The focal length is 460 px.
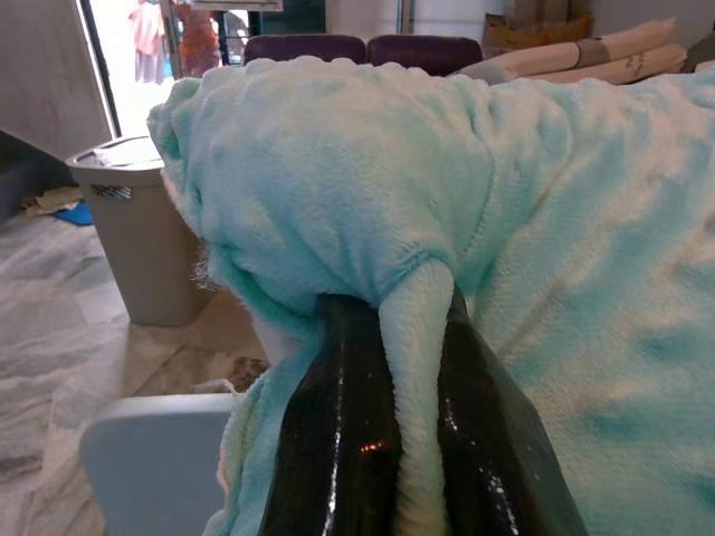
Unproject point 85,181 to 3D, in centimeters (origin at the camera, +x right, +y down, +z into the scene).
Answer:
(-74.4, -23.6, 122.3)

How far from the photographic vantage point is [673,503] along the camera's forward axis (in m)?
0.078

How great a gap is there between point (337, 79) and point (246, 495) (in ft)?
0.326

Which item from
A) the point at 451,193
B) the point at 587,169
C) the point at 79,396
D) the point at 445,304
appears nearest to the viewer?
the point at 445,304

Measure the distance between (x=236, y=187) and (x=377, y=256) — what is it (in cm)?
3.8

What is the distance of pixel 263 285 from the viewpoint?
0.097 meters

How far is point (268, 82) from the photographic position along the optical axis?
0.365 feet

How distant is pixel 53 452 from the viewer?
1.068 meters

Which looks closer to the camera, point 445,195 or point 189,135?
point 445,195

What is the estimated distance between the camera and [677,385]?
89 mm

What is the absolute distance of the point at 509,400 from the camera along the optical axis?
0.206ft

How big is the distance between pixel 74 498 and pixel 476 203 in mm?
1200

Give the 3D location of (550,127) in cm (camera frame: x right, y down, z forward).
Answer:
(5.1, -3.8, 12.2)

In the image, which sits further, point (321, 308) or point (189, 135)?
point (189, 135)

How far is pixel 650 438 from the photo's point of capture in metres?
0.084

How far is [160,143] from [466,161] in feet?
0.305

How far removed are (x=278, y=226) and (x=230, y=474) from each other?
0.064 m

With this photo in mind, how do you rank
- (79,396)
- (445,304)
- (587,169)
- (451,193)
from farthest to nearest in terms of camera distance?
(79,396)
(587,169)
(451,193)
(445,304)

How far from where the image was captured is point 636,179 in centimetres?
11.8

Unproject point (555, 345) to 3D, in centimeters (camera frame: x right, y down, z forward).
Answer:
(4.2, 1.7, 9.7)

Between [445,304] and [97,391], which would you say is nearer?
[445,304]

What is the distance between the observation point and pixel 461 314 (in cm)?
7.6

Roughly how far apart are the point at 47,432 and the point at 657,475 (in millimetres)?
1374
